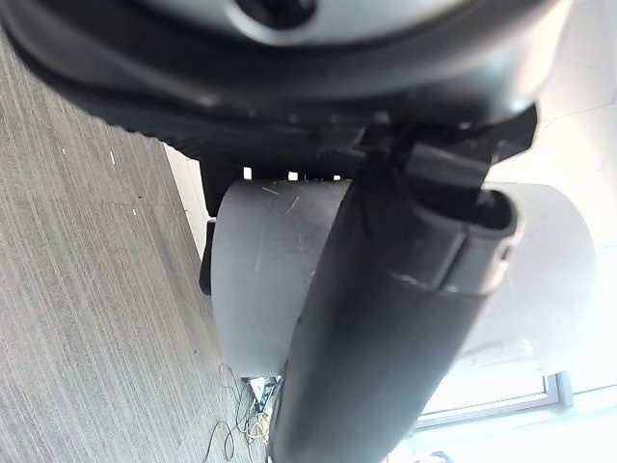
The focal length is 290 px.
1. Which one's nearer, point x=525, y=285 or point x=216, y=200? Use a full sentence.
In this photo, of point x=525, y=285 and point x=216, y=200, the one closer to the camera is point x=525, y=285.
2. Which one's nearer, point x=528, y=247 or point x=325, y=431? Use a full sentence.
In this photo, of point x=528, y=247 and point x=325, y=431, the one closer to the camera is point x=325, y=431.
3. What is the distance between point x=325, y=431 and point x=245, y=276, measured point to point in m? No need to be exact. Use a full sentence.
Point x=245, y=276 lies at a distance from point x=325, y=431 of about 0.05 meters.
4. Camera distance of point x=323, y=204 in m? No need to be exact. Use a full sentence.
The depth of point x=323, y=204 is 0.10 meters.
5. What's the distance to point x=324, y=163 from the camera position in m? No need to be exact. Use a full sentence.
Point x=324, y=163 lies at roughly 0.10 meters from the camera.
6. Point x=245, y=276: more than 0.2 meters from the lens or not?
No
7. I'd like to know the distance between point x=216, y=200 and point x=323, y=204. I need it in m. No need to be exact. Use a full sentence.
Point x=323, y=204 lies at a distance from point x=216, y=200 of about 0.05 meters.
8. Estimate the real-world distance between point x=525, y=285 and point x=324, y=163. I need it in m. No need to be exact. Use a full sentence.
Between point x=525, y=285 and point x=324, y=163, the distance is 0.08 meters.
